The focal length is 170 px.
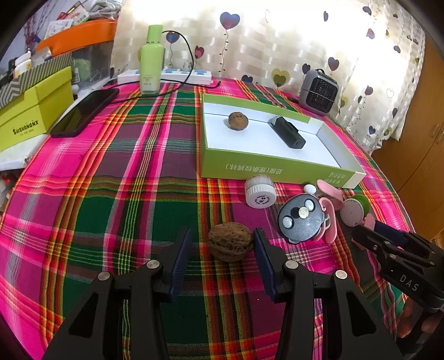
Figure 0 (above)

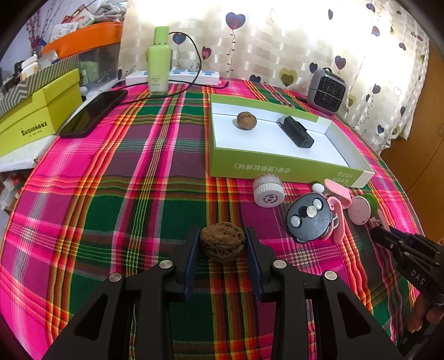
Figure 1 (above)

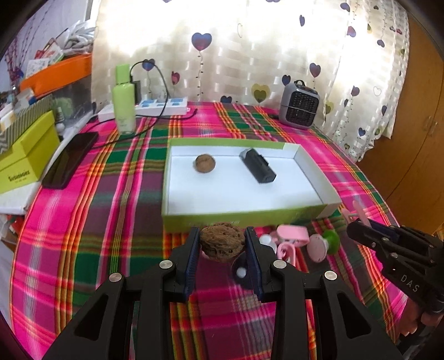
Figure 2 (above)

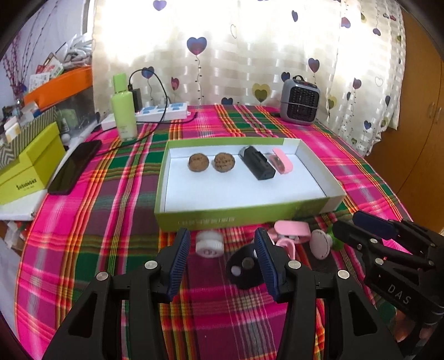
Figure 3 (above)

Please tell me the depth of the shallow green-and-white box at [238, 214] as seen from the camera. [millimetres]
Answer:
Around 173 millimetres.
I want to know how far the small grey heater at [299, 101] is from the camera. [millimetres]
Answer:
Around 393 millimetres.
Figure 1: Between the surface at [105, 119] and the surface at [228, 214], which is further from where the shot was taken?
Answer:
The surface at [105, 119].
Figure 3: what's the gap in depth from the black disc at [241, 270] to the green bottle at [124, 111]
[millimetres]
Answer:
Around 141 millimetres.
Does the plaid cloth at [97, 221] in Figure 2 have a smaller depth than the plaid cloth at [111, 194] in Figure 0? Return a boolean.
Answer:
False
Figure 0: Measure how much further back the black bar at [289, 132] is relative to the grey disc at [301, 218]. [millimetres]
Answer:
Around 101 millimetres.
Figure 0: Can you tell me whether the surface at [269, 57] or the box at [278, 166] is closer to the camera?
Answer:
The box at [278, 166].
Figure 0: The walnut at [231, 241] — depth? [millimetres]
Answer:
Around 105 millimetres.
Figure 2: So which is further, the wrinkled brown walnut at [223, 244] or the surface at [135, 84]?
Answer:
The surface at [135, 84].
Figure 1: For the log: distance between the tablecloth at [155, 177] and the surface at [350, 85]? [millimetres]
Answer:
Around 759 millimetres.
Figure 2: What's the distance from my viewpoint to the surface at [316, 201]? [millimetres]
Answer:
Around 245 millimetres.
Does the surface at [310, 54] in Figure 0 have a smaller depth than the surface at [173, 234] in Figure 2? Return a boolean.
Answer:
False
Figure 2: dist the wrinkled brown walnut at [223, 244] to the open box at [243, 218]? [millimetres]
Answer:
Around 80 millimetres.
